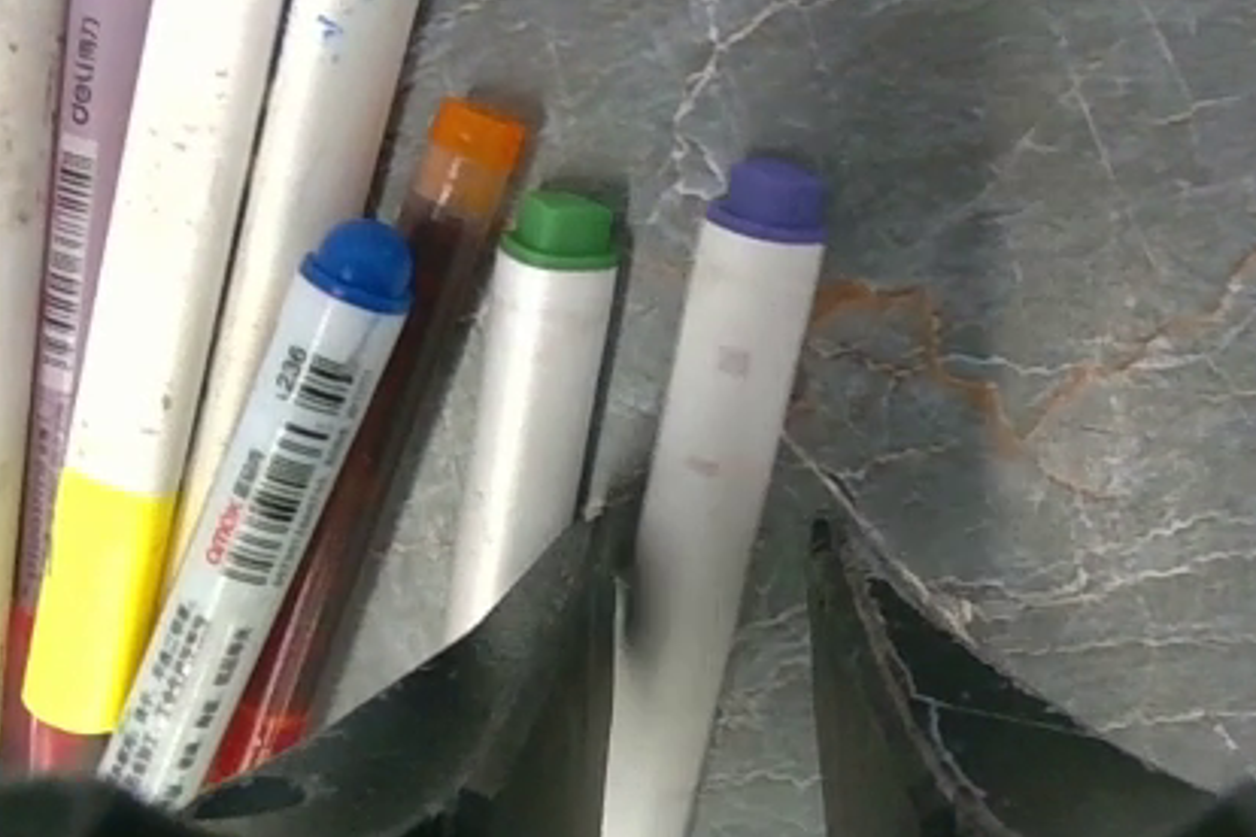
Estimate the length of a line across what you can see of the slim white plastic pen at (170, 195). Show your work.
True size ≈ 1.2 cm
Opposite edges: (118, 184), (234, 209)
Size in pixels = √((234 - 118)² + (209 - 184)²) = 119 px
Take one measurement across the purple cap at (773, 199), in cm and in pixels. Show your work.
True size ≈ 1.1 cm
Opposite edges: (729, 185), (824, 217)
Size in pixels = √((824 - 729)² + (217 - 185)²) = 100 px
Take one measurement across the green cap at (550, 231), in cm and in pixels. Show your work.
True size ≈ 1.1 cm
Opposite edges: (511, 231), (611, 231)
Size in pixels = 611 - 511 = 100 px
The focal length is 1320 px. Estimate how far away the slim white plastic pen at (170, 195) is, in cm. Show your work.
Depth = focal length · true size / size in pixels = 1320 · 1.2 / 119 = 13.3 cm
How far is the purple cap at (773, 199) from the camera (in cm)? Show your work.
Depth = focal length · true size / size in pixels = 1320 · 1.1 / 100 = 14.5 cm
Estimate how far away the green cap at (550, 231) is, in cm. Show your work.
Depth = focal length · true size / size in pixels = 1320 · 1.1 / 100 = 14.5 cm
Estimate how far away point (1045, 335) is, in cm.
14.5
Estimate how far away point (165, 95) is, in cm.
13.5
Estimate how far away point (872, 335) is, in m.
0.147
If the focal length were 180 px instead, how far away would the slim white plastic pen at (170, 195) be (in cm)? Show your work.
Depth = focal length · true size / size in pixels = 180 · 1.2 / 119 = 1.8 cm
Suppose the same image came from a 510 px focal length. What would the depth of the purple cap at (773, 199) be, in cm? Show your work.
Depth = focal length · true size / size in pixels = 510 · 1.1 / 100 = 5.6 cm
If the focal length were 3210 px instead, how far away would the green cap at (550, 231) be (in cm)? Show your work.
Depth = focal length · true size / size in pixels = 3210 · 1.1 / 100 = 35.3 cm
